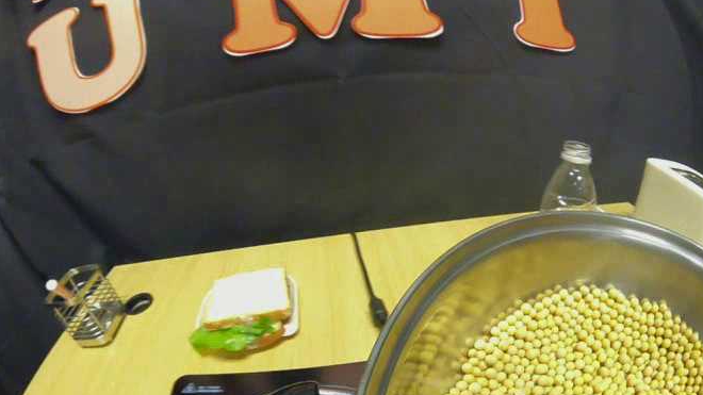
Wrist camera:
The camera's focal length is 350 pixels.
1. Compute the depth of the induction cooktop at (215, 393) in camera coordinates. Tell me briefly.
About 236mm from the camera.
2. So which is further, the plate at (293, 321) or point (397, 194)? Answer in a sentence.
The more distant is point (397, 194).
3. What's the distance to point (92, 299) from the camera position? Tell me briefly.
About 350mm.
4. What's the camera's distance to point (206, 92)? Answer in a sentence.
The depth is 499mm.
